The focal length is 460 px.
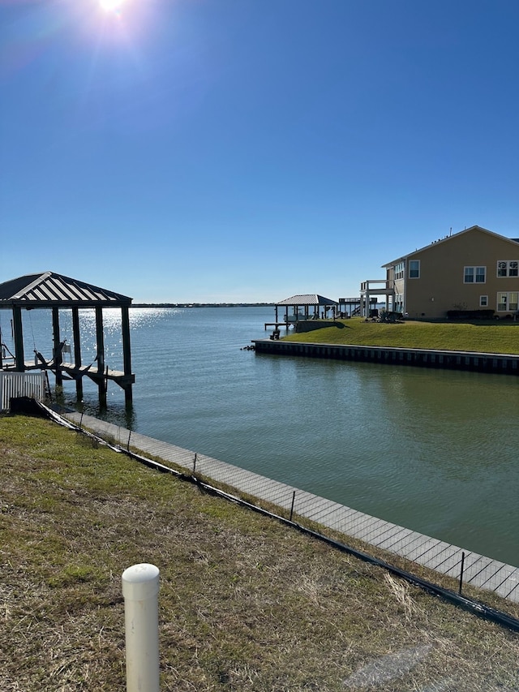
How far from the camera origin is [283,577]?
529 centimetres

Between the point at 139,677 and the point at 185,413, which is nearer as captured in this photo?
the point at 139,677

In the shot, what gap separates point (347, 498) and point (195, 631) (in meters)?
6.58

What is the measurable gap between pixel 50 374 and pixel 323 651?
3277 centimetres

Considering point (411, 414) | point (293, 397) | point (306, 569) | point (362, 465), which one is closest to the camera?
point (306, 569)

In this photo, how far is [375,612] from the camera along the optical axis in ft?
15.5

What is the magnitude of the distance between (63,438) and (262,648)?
7784mm

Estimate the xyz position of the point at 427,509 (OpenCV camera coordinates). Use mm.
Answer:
(3532, 3422, 9734)

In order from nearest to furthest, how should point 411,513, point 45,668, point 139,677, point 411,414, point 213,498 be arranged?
1. point 139,677
2. point 45,668
3. point 213,498
4. point 411,513
5. point 411,414

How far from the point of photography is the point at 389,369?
32.4m

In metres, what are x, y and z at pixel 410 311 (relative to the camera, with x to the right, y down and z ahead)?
(14.35, -3.23, 44.00)

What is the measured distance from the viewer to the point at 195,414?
1903cm

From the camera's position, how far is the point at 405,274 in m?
43.4

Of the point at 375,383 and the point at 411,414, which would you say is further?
the point at 375,383

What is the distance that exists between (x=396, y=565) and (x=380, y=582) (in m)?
0.86

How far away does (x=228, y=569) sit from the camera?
5.32 m

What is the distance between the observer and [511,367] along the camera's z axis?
2936cm

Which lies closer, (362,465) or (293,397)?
(362,465)

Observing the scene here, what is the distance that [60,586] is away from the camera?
4.28 meters

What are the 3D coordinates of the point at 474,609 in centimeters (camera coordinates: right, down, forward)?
(230, 282, 495)

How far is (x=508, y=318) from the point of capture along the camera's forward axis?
133 ft

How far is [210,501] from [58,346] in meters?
18.8

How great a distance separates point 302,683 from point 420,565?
345 cm
